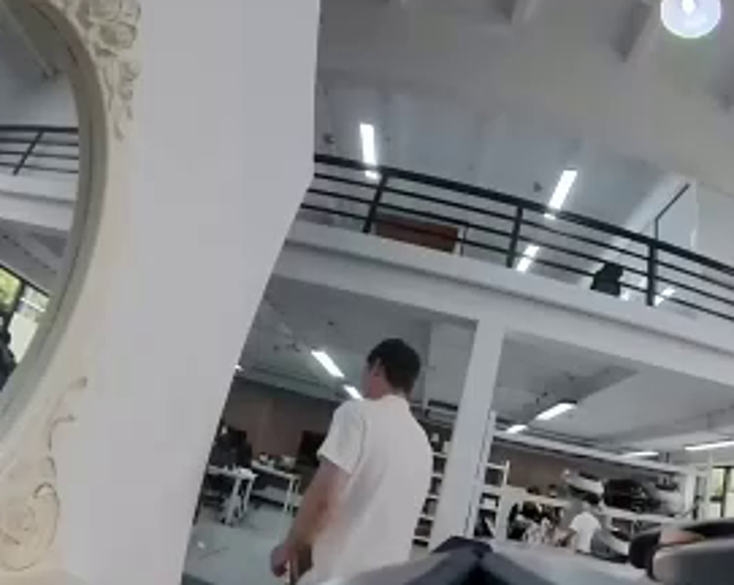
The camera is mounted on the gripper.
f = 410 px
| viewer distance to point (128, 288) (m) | 0.73 |
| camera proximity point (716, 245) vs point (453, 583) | point (453, 583) |
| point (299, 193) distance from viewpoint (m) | 1.43 |
